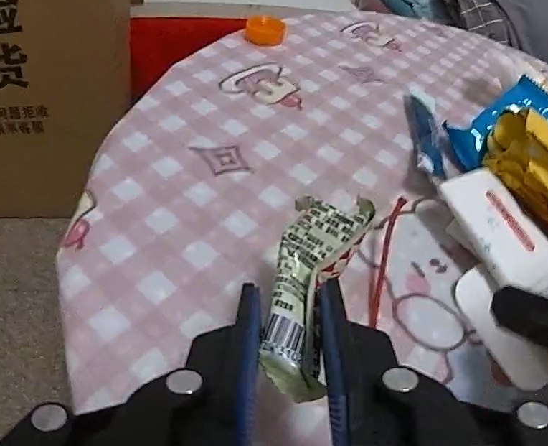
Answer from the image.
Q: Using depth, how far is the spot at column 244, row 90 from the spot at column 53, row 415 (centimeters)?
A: 22.7 cm.
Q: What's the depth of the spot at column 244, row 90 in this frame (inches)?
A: 10.3 in.
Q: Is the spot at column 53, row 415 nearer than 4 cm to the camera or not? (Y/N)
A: N.
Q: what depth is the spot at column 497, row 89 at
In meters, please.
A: 0.331 m.
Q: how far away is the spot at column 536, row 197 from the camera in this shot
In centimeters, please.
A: 19.8 cm.
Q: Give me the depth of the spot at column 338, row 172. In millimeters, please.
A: 225 mm.
